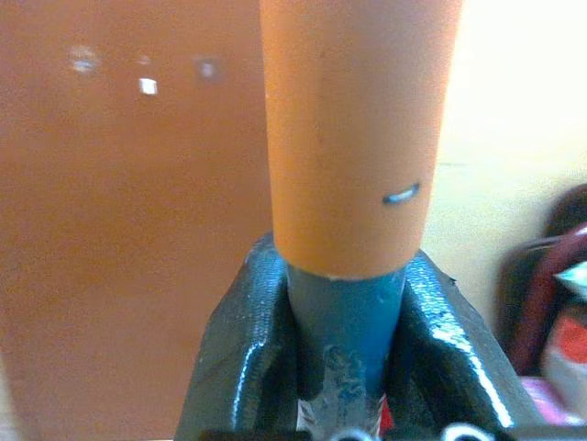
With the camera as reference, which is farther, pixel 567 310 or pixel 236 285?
pixel 567 310

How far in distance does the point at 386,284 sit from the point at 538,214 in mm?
1053

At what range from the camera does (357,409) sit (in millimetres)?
72

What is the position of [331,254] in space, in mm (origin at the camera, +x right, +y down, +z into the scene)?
(5, 5, 56)

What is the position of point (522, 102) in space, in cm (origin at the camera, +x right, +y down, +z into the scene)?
(51.1, -27.5, 84.5)

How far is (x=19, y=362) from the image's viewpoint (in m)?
0.935

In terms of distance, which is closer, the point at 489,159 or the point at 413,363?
the point at 413,363

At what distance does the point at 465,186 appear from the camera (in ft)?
2.920

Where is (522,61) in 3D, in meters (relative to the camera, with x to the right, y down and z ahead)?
(0.503, -0.363, 0.830)

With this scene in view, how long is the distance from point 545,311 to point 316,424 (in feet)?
3.222

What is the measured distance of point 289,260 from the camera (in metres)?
0.060

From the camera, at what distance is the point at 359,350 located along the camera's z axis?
64 millimetres

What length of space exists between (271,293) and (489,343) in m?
0.037

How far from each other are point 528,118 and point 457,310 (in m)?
0.974

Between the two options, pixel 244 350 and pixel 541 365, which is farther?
pixel 541 365

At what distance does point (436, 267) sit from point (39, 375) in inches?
46.49

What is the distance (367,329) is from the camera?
2.45 inches

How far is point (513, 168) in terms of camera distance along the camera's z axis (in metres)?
0.886

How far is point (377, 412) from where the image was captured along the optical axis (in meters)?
0.075

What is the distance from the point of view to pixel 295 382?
0.071 metres

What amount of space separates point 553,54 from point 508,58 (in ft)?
0.320
